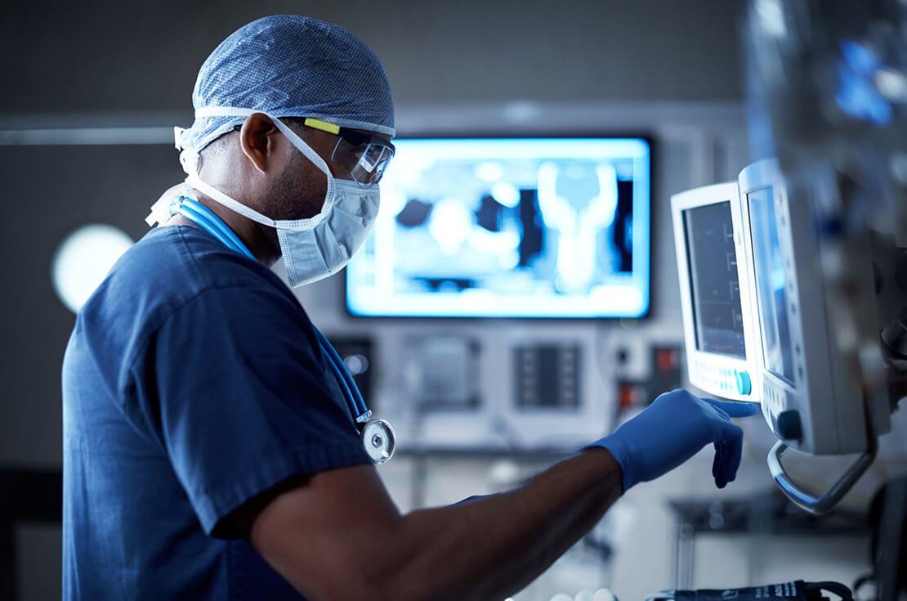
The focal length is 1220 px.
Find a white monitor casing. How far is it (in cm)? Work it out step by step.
Location: (706, 361)
Endpoints: (702, 187), (729, 397)
Apparent size = sqrt((729 - 702)**2 + (397 - 187)**2) = 212 px
True size ~ 28.0 cm
Depth = focal length * true size / apparent size = 1220 * 28.0 / 212 = 161.1 cm
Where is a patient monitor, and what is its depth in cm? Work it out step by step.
Location: (780, 320)
Endpoints: (723, 184), (848, 489)
Apparent size = sqrt((848 - 723)**2 + (489 - 184)**2) = 330 px
True size ~ 35.8 cm
Depth = focal length * true size / apparent size = 1220 * 35.8 / 330 = 132.4 cm
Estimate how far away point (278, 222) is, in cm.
149.1
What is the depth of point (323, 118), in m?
1.48
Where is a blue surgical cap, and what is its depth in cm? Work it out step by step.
Location: (291, 78)
Endpoints: (195, 82), (386, 74)
Apparent size = sqrt((386 - 195)**2 + (82 - 74)**2) = 191 px
True size ~ 23.2 cm
Depth = focal length * true size / apparent size = 1220 * 23.2 / 191 = 148.2 cm
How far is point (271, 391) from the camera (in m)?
1.21
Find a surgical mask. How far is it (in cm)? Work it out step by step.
Location: (310, 233)
Endpoints: (177, 133), (359, 248)
Apparent size = sqrt((359 - 177)**2 + (248 - 133)**2) = 215 px
True size ~ 27.4 cm
Depth = focal length * true size / apparent size = 1220 * 27.4 / 215 = 155.5 cm
